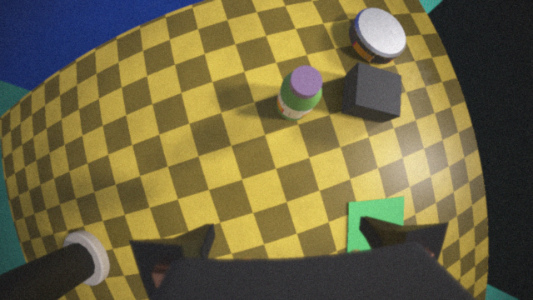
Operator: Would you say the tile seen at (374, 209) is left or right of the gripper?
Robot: right
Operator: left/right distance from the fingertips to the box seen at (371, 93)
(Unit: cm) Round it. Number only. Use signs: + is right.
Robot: +11
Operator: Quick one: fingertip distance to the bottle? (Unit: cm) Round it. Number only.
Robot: 13
